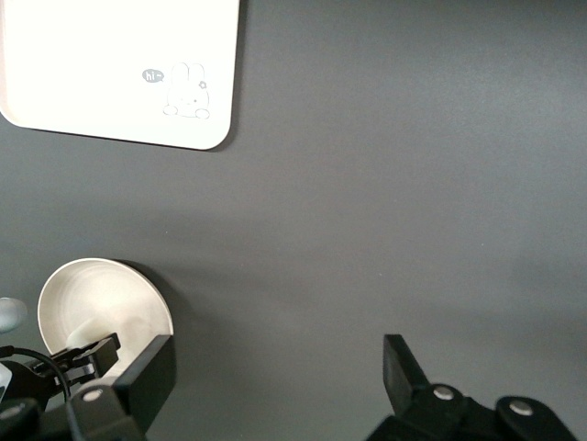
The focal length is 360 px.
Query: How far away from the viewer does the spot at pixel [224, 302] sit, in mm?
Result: 480
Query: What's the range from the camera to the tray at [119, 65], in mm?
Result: 428
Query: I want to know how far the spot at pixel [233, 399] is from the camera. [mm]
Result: 512
